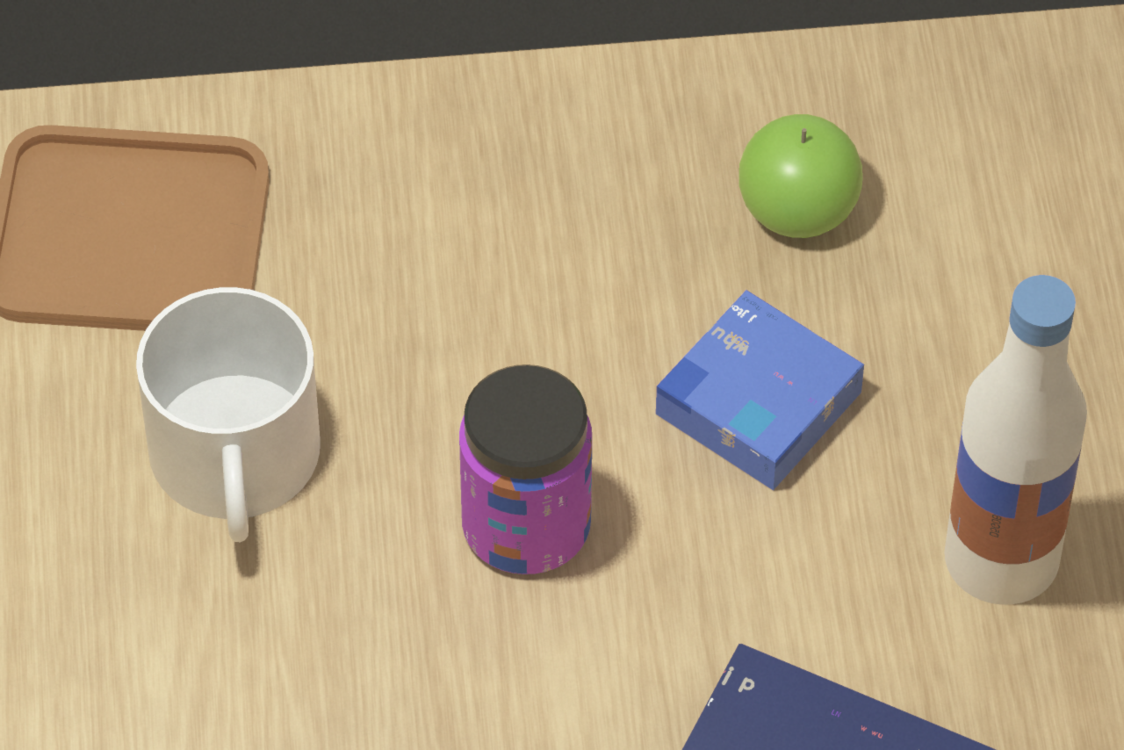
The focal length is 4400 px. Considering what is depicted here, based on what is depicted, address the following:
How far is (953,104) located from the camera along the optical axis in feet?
8.04

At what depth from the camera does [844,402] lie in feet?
7.63

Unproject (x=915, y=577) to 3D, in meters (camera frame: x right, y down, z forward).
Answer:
(0.183, 0.105, 2.277)

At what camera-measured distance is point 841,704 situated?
2.21 meters

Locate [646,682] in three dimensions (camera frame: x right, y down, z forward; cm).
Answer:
(4.3, 15.7, 224.2)

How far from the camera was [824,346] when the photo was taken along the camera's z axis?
7.624ft

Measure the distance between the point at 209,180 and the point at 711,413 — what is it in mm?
321

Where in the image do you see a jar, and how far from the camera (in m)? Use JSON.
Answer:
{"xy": [526, 469], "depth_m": 2.193}

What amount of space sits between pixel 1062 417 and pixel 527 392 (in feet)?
0.89

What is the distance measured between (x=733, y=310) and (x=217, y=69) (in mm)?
1293

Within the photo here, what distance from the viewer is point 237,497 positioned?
222.6 centimetres

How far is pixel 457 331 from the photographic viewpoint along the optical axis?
236.3cm

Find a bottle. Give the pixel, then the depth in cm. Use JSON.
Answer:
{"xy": [1019, 454], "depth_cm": 215.3}

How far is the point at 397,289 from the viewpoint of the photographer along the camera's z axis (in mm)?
2378

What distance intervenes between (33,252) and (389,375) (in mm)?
210

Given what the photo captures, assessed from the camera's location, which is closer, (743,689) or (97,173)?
(743,689)

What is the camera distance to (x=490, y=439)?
7.211 feet

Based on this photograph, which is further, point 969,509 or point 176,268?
point 176,268

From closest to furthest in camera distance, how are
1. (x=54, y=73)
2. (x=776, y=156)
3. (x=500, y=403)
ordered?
(x=500, y=403)
(x=776, y=156)
(x=54, y=73)
